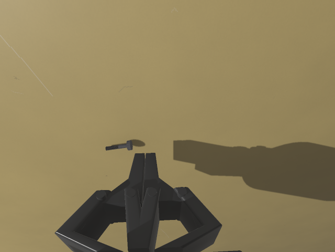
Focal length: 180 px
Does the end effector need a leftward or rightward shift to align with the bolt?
Left.
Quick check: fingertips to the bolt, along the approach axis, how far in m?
0.015 m.
